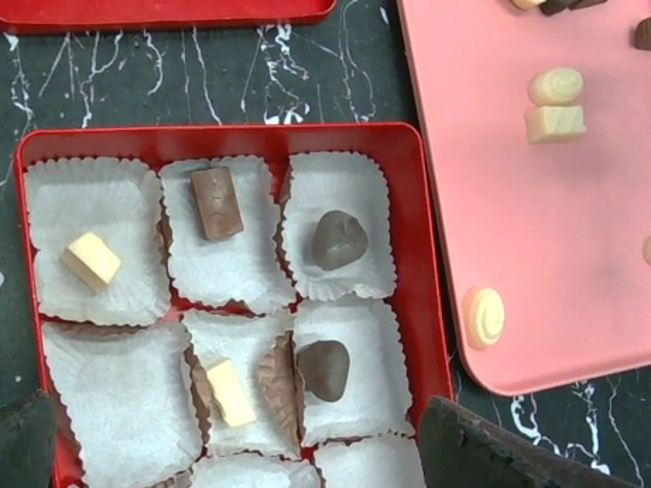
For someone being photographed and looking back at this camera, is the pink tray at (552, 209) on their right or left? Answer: Left
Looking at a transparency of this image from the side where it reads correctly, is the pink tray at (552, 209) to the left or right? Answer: Right
